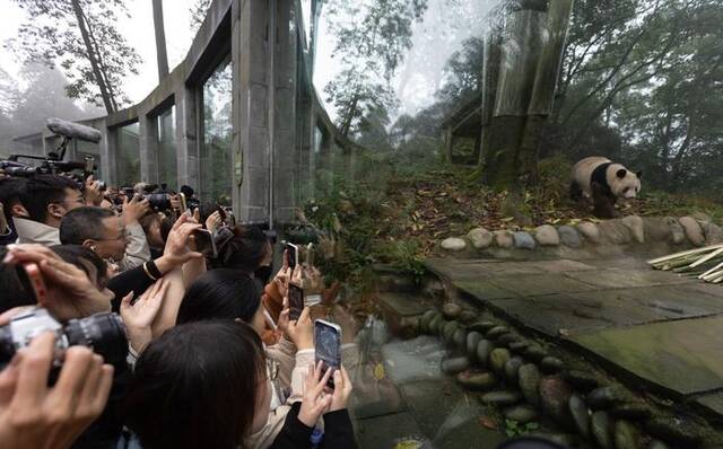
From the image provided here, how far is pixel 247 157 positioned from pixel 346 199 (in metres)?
1.43

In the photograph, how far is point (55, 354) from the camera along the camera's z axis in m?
0.60

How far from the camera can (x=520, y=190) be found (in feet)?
17.1

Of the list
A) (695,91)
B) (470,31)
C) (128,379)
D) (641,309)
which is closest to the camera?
(128,379)

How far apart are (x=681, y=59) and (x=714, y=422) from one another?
4.76m

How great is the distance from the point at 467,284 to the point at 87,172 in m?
3.97

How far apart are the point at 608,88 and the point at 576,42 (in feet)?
3.14

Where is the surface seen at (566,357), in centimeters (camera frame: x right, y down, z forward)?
(115, 74, 213)

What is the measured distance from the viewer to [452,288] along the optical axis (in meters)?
3.31

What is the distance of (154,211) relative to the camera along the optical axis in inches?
123

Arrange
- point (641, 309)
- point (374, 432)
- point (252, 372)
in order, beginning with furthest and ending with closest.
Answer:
point (641, 309) → point (374, 432) → point (252, 372)

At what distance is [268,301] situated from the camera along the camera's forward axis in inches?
95.1

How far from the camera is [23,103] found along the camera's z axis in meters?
37.0

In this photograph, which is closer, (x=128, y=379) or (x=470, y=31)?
(x=128, y=379)

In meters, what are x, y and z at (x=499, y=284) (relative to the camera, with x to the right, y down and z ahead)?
(1.16, 0.51, 3.21)

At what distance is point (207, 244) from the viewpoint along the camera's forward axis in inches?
79.5

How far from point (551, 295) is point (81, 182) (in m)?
4.42

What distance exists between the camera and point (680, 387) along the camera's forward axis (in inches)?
65.8

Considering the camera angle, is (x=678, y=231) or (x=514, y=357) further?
(x=678, y=231)

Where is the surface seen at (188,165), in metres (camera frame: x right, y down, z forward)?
(-3.78, -1.29, 8.31)

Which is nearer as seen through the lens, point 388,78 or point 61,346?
point 61,346

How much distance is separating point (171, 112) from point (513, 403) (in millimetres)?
10386

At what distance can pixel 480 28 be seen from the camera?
575 centimetres
